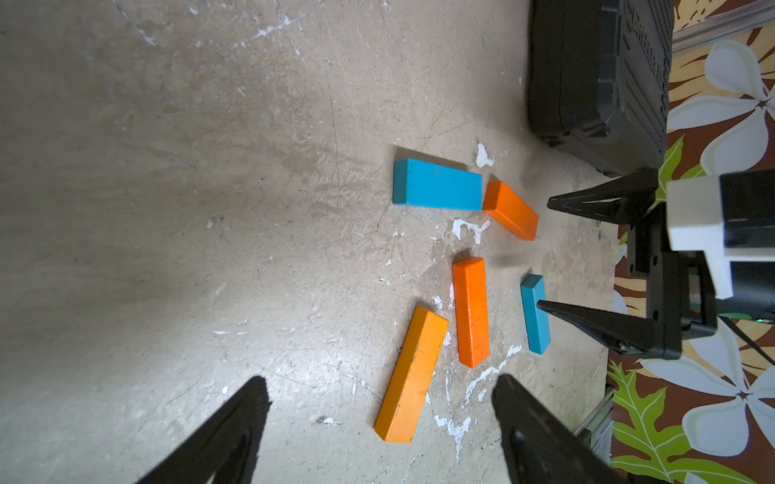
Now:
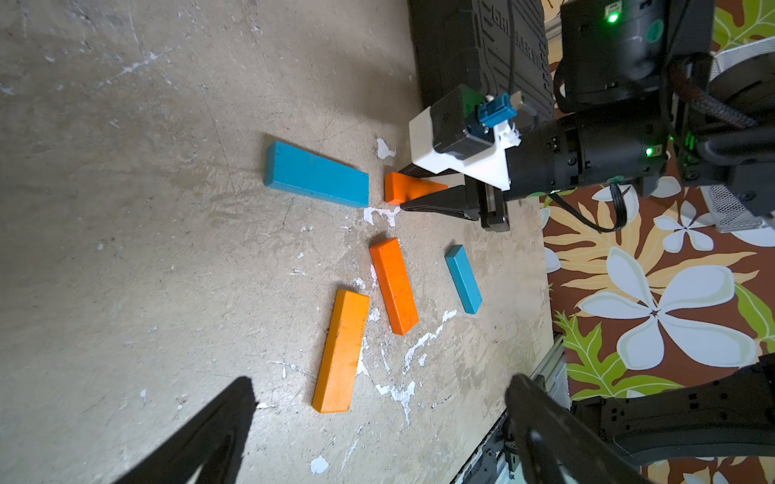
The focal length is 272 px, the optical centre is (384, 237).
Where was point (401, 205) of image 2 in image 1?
[492, 221]
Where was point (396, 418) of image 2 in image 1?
[447, 454]
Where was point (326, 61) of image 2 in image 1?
[445, 50]
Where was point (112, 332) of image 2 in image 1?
[207, 320]
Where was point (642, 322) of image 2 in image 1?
[724, 401]
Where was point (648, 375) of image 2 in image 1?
[719, 463]
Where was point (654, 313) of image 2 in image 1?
[743, 396]
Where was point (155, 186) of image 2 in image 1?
[268, 166]
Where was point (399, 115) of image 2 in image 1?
[503, 121]
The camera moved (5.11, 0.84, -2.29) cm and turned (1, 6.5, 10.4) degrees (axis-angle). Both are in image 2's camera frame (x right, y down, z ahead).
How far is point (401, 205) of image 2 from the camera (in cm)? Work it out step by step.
In image 1: (492, 221)
Lens distortion: small
Corrected for the turn = (492, 221) rotated by (-1, -6.5, -10.4) degrees = (454, 210)
Disparity in x = 454 - 401 = 53 px
Pixels from centre = 454 - 384 = 70 px
Depth = (focal length × move right - pixels from centre × move ahead) / disparity = (272 × 5.11 - 70 × (-2.29)) / 53 = (1389.92 - (-160.3)) / 53 = 1550.22 / 53 = 29.2 cm
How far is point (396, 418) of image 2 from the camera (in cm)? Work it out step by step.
In image 1: (447, 454)
Lens distortion: small, but non-square pixels can throw off triangulation
Estimated depth ≈ 27.8 cm
